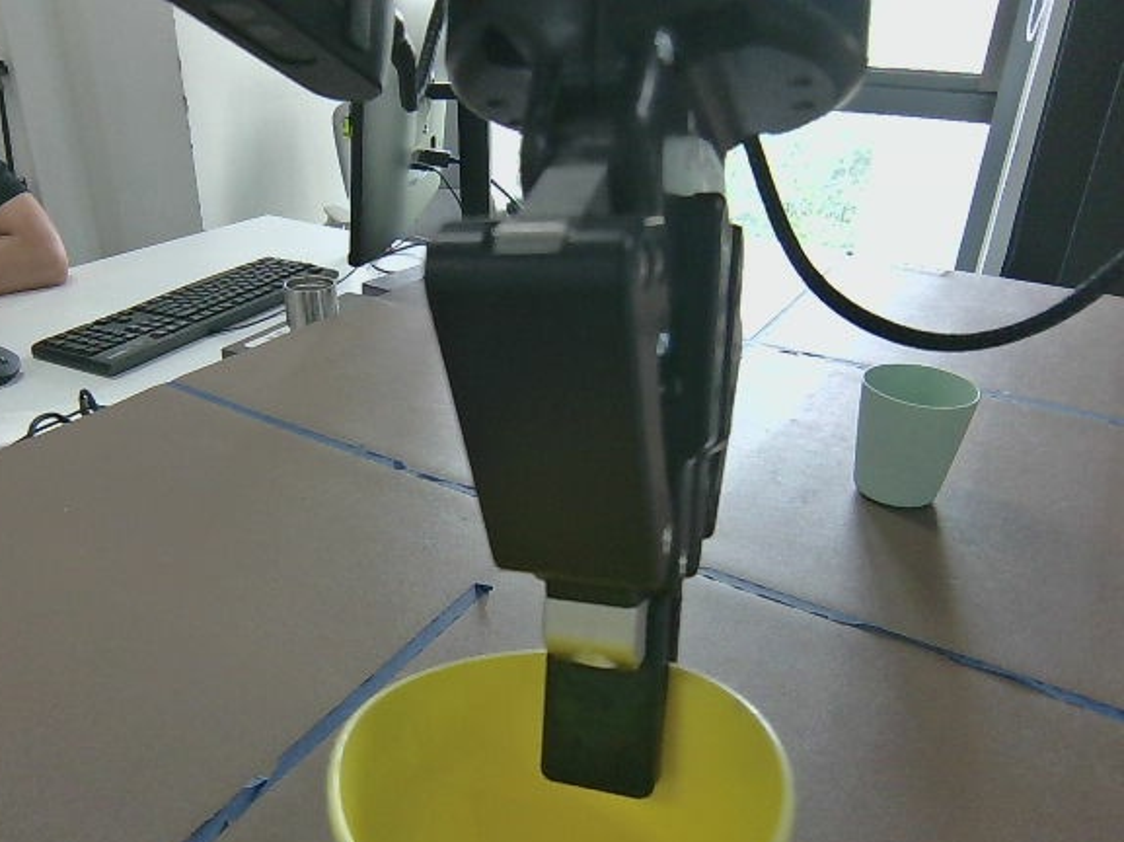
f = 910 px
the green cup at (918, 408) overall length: 100 millimetres
